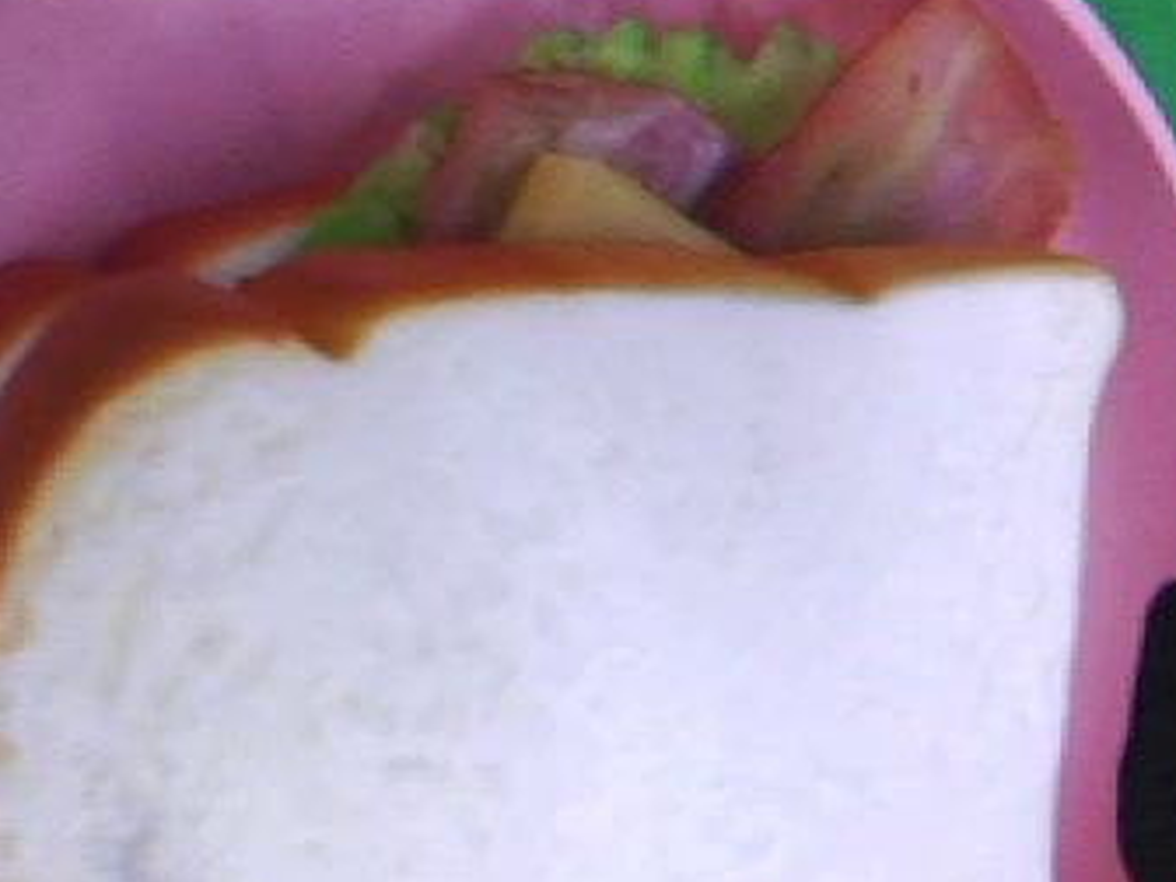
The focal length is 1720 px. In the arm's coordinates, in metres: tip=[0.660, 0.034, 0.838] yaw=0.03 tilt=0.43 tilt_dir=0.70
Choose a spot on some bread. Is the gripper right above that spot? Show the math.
Bread: at (495, 680)
Going straight down, the gripper lands at: (251, 532)
Offset right in the image ≈ 0.026 m
Offset up in the image ≈ -0.017 m
Image right, in the arm's axes = (cos(yaw), sin(yaw)) = (cos(0.03), sin(0.03)) = (1.000, 0.030)
Image up, in the arm's axes = (-sin(yaw), cos(yaw)) = (-0.030, 1.000)
Move = offset right × image right + offset up × image up = 0.026 × (1.000, 0.030) + (-0.017) × (-0.030, 1.000) = (0.027, -0.016) m
Goal = tip + move = (0.660, 0.034) + (0.027, -0.016) = (0.687, 0.018) m
Distance to move = √(0.027² + (-0.016)²) = 0.031 m
Lined up (within 0.02 m)? 0.031 ≥ 0.02, so no
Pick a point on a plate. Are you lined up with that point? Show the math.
Plate: at (239, 5)
Going straight down, the gripper lands at: (251, 532)
Offset right in the image ≈ 0.010 m
Offset up in the image ≈ 0.053 m
Image right, in the arm's axes = (cos(yaw), sin(yaw)) = (cos(0.03), sin(0.03)) = (1.000, 0.030)
Image up, in the arm's axes = (-sin(yaw), cos(yaw)) = (-0.030, 1.000)
Move = offset right × image right + offset up × image up = 0.010 × (1.000, 0.030) + 0.053 × (-0.030, 1.000) = (0.008, 0.053) m
Goal = tip + move = (0.660, 0.034) + (0.008, 0.053) = (0.668, 0.087) m
Distance to move = √(0.008² + 0.053²) = 0.054 m
Lined up (within 0.02 m)? 0.054 ≥ 0.02, so no
